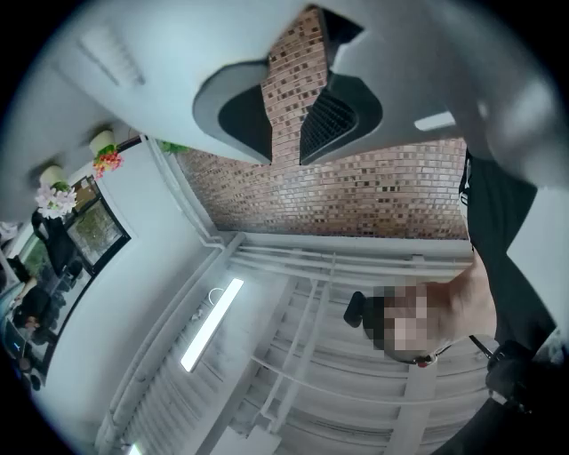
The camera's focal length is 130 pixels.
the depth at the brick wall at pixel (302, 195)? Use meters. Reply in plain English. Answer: Maybe 1.63 meters.
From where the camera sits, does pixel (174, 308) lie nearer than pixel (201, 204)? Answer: Yep
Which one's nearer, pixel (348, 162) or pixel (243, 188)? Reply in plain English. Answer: That's pixel (348, 162).
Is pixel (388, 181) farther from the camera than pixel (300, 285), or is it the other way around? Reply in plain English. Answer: The farther one is pixel (300, 285).
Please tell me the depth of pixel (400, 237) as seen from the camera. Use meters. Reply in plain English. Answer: Around 1.40 meters.
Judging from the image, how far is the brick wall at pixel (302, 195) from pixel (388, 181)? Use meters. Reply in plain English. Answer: Estimated: 0.96 meters.
